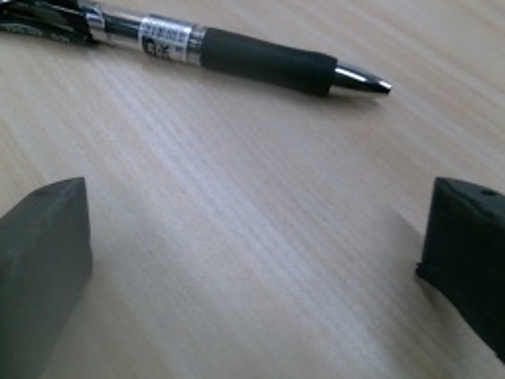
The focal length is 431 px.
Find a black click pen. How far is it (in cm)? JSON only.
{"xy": [159, 34], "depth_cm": 13.0}
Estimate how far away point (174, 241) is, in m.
0.108
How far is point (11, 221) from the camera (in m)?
0.071
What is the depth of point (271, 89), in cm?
13.2
